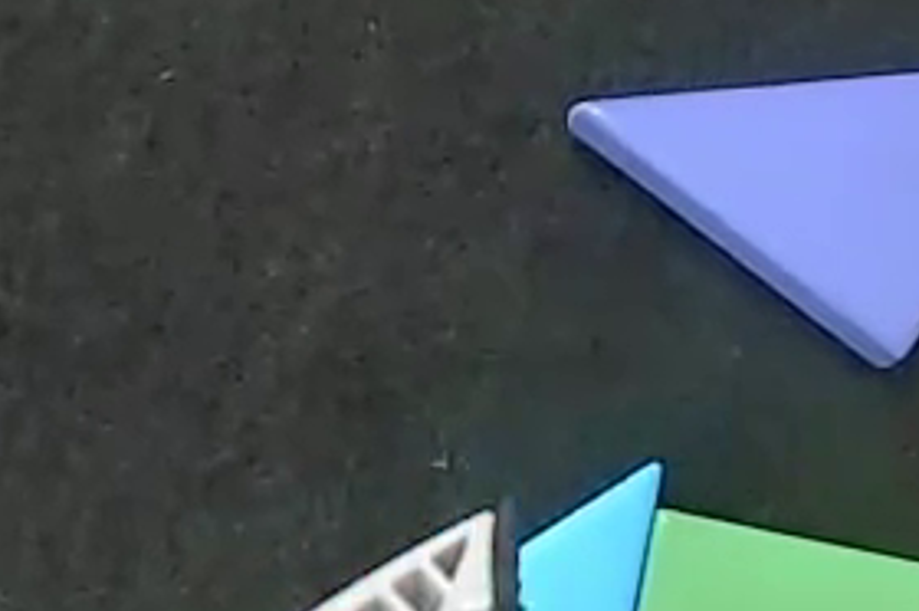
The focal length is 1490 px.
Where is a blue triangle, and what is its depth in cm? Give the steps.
Pixel: (858, 195)
Edges: (833, 79), (857, 354)
Span in the image = √((857 - 833)² + (354 - 79)²) = 276 px
Physical span ≈ 3.2 cm
Depth = focal length × physical span / span in the image = 1490 × 3.2 / 276 = 17.3 cm
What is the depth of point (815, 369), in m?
0.17
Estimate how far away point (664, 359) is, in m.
0.17
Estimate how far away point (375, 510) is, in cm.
16.4
